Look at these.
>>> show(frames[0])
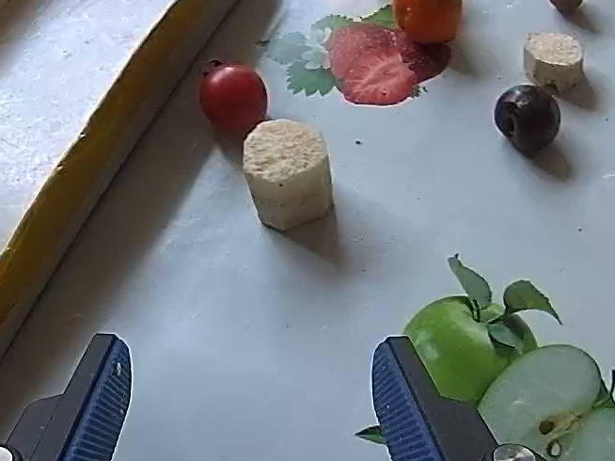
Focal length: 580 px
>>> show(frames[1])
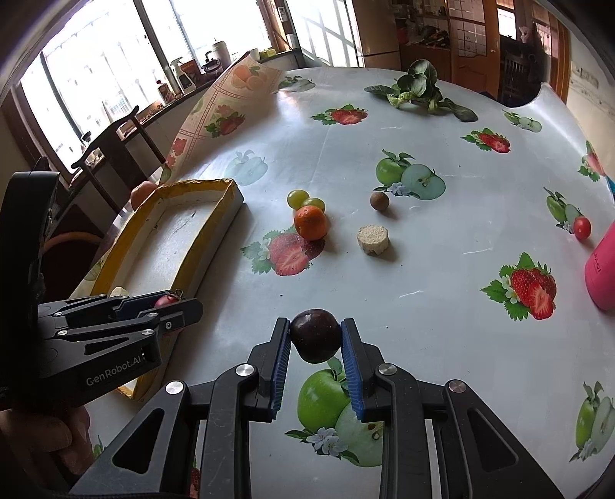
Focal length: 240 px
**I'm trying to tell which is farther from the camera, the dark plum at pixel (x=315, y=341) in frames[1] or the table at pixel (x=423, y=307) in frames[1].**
The table

